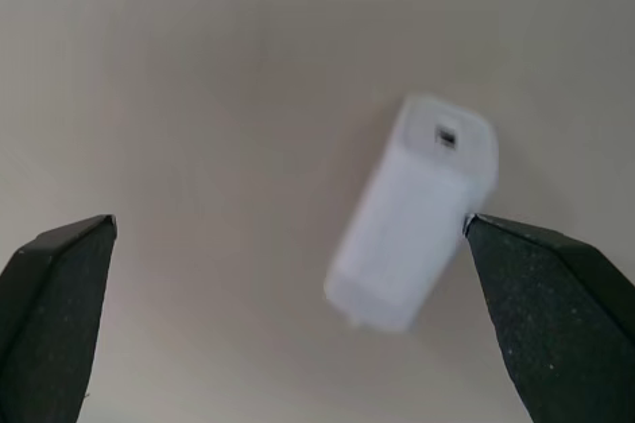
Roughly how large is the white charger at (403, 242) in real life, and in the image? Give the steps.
True size ~ 5.6 cm
Edges: (366, 326), (464, 110)
Size in pixels = sqrt((464 - 366)**2 + (326 - 110)**2) = 237 px
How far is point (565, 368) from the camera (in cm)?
7.4
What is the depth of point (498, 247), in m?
0.093
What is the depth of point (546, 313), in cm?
7.8
